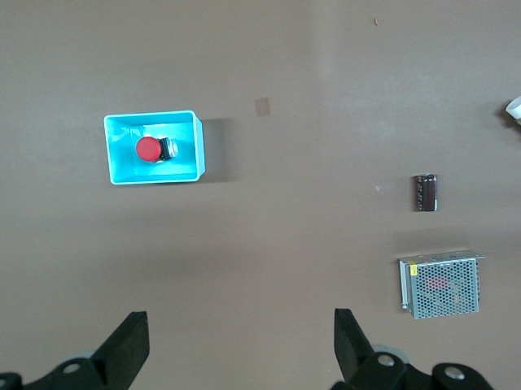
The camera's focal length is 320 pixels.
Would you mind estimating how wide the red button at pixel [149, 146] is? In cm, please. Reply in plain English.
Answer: I'd say 3.7 centimeters.
